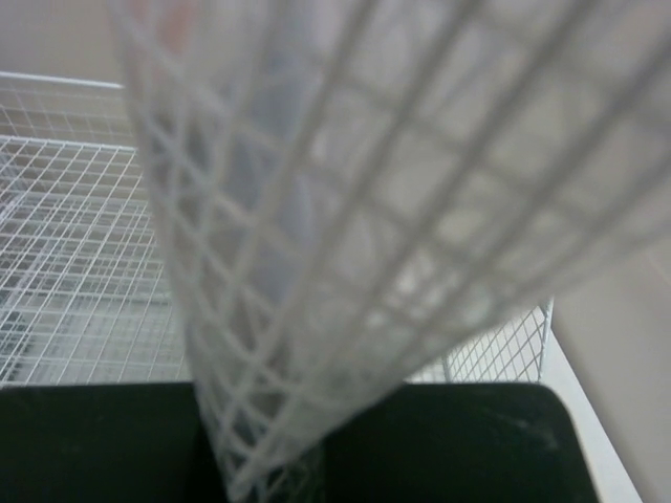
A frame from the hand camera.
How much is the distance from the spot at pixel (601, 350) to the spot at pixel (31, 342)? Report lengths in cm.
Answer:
~57.3 centimetres
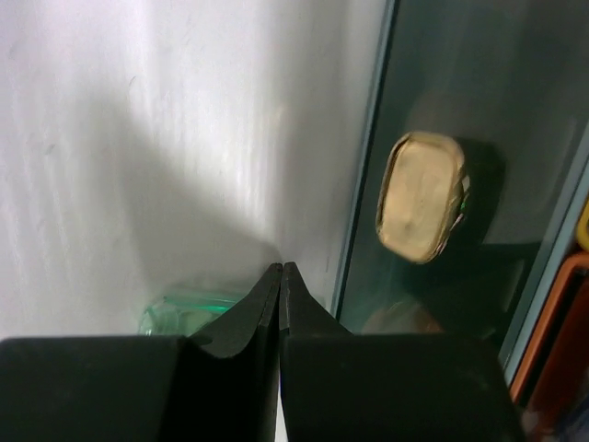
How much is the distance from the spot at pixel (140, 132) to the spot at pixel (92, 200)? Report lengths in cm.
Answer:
~2.4 centimetres
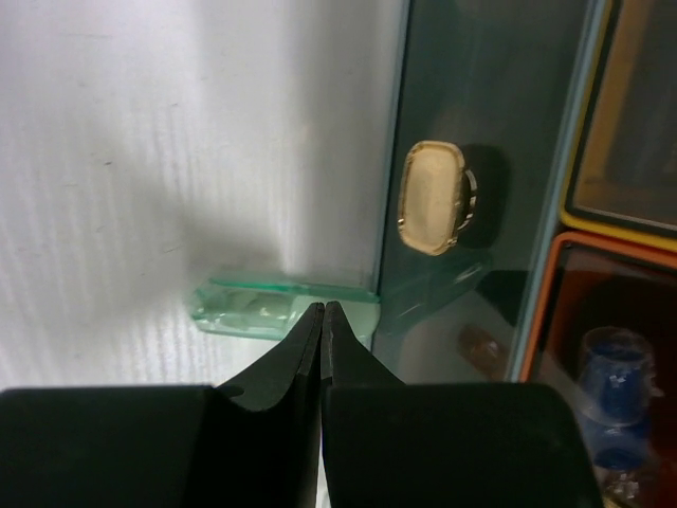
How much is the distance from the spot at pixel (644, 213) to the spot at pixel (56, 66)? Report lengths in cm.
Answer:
~15.9 centimetres
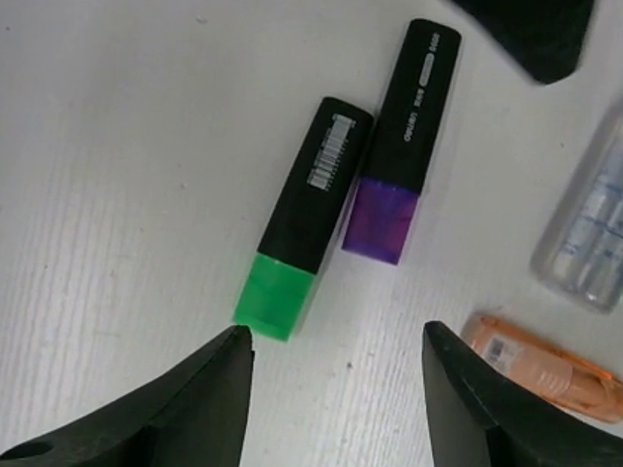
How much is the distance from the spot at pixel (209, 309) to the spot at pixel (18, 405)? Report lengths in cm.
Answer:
~9.3 centimetres
